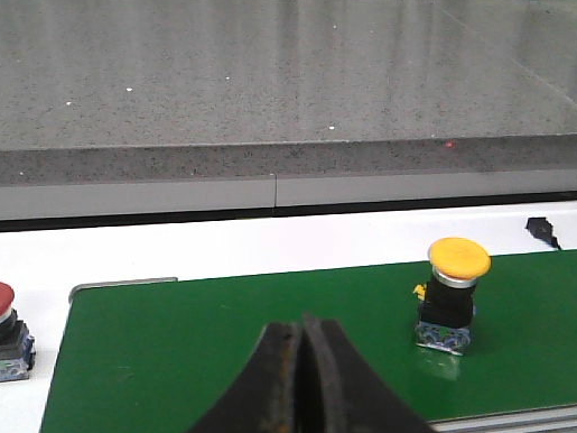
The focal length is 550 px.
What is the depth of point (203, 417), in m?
0.077
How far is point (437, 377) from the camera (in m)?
0.359
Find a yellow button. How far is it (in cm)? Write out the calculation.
Location: (459, 258)
Edges: (429, 258), (490, 258)
Size in the image = 490 - 429 = 61 px
Actual size ≈ 3.7 cm
Distance = focal length · actual size / size in the image = 550 · 3.7 / 61 = 33.4 cm
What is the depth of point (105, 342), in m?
0.375
